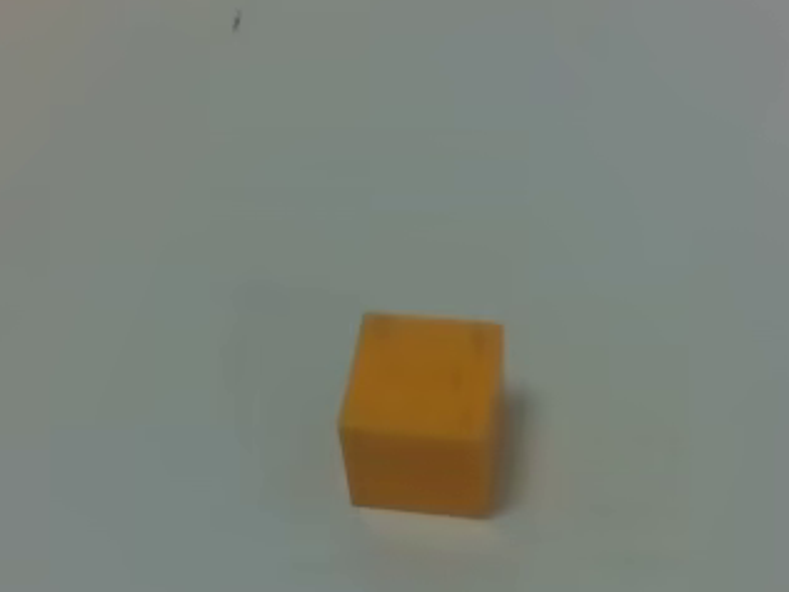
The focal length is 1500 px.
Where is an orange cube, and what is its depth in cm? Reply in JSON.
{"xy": [423, 408], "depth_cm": 39.0}
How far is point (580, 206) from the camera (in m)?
0.487
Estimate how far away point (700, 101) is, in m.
0.514
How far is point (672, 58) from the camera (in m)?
0.529
